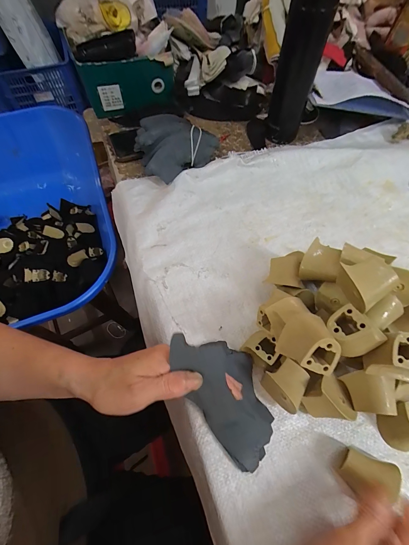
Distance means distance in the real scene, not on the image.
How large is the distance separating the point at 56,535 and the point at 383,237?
0.569 meters

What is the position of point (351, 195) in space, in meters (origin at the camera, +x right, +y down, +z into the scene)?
(0.249, -0.130, 0.439)

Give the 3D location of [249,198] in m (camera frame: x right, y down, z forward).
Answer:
(0.075, -0.125, 0.439)

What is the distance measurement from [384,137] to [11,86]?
1.709 m

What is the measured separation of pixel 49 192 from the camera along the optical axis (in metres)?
0.783

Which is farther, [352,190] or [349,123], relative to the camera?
[349,123]

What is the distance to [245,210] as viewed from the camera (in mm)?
426

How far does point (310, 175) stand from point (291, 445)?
41.3 centimetres

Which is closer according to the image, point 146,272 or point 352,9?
point 146,272

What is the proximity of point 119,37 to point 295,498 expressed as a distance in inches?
30.29

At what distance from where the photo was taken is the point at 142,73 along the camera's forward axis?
1.637ft

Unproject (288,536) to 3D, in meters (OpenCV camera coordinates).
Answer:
(0.077, 0.240, 0.236)

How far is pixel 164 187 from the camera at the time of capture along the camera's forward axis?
43.8 cm

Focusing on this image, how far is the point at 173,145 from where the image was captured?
424 millimetres

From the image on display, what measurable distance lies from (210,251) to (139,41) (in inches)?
19.37

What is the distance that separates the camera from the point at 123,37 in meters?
0.515

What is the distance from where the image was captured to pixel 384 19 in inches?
22.13

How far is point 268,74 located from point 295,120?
15.8cm

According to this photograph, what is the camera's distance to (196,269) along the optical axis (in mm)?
368

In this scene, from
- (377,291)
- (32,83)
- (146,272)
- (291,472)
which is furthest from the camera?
(32,83)

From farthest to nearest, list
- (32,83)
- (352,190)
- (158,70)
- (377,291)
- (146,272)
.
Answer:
(32,83)
(158,70)
(352,190)
(146,272)
(377,291)

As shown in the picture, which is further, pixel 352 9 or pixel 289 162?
pixel 352 9

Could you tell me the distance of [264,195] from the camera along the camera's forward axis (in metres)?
0.445
